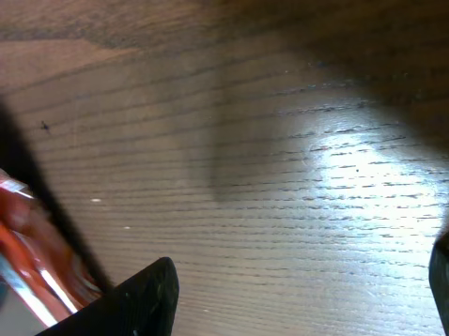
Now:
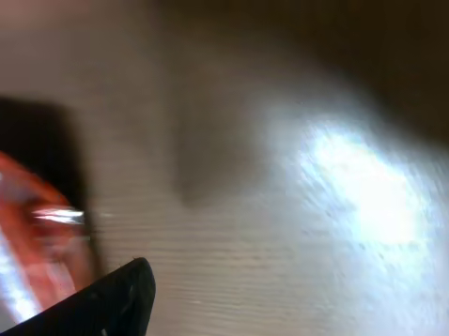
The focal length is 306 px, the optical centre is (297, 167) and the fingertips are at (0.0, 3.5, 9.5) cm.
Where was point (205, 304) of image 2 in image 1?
[213, 313]
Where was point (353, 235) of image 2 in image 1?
[349, 239]
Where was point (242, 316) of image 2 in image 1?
[247, 324]
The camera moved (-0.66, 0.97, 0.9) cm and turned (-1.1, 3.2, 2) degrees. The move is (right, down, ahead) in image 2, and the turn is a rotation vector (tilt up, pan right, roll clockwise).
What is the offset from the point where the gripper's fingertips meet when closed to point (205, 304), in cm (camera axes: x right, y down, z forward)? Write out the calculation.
In image 1: (213, 313)
Lens distortion: small
Corrected for the turn = (213, 313) rotated by (1.1, -3.2, -2) degrees = (200, 311)
Parallax in y = 311 − 304 = 7 px, too small to triangulate
Depth by eye ≈ 14.8 cm
Right of the camera = (x − centre x) × depth / focal length = (205 − 297) × 14.8 / 306 = -4.4 cm
Down from the camera = (y − centre y) × depth / focal length = (304 − 167) × 14.8 / 306 = 6.6 cm
Offset = (right, down, depth) − fingertips = (-4.4, 6.6, 14.8) − (0.0, 3.5, 9.5) = (-4.4, 3.1, 5.3) cm
Is that point where the fingertips would close? no
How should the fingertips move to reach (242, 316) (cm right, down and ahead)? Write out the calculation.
In image 1: (247, 324)
Lens distortion: small
Corrected for the turn = (247, 324) rotated by (1.1, -3.2, -2) degrees = (235, 320)
Parallax in x = 235 − 242 = -7 px, too small to triangulate
Depth by eye ≈ 14.5 cm
Right of the camera = (x − centre x) × depth / focal length = (242 − 297) × 14.5 / 306 = -2.6 cm
Down from the camera = (y − centre y) × depth / focal length = (316 − 167) × 14.5 / 306 = 7.1 cm
Offset = (right, down, depth) − fingertips = (-2.6, 7.1, 14.5) − (0.0, 3.5, 9.5) = (-2.6, 3.6, 5.0) cm
Is that point where the fingertips would close? no
